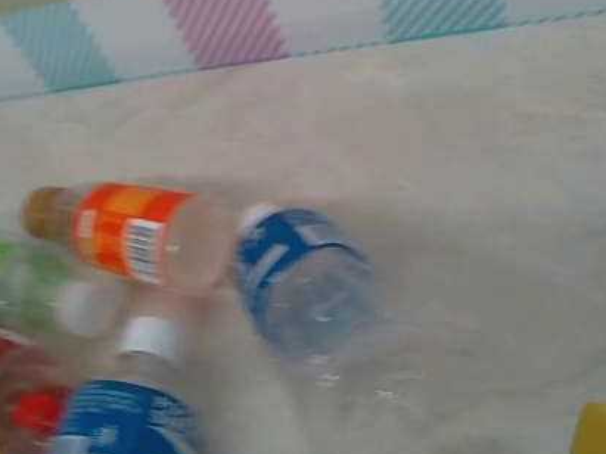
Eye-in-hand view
**Question:** For a vector drawn from the blue-labelled bottle @ (295, 282) to the orange-labelled bottle @ (126, 230) in image coordinates, does its horizontal component point left or right?
**Answer:** Left.

**Question:** Would a small pan to the right move the orange-labelled bottle @ (126, 230) closer to the edge of the picture?
**Answer:** Yes.

